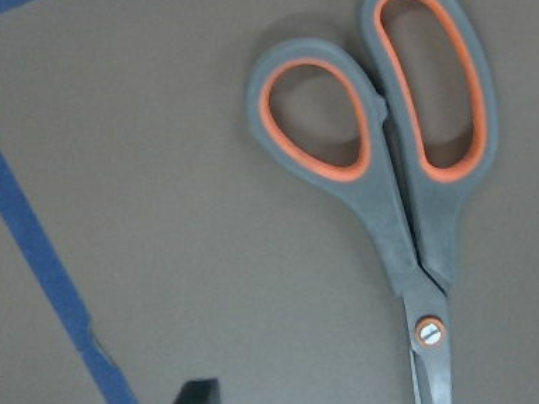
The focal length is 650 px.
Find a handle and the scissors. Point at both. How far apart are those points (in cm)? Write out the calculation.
Handle: at (441, 189), depth ≈ 21.7 cm
Scissors: at (418, 248), depth ≈ 22.2 cm
Difference across the image ≈ 2.2 cm
Depth difference = 22.2 − 21.7 = 0.5 cm
Total distance = √(difference across the image² + depth difference²) = √(2.2² + 0.5²) = 2.3 cm
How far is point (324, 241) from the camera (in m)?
0.23
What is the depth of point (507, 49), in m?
0.22
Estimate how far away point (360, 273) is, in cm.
23.0
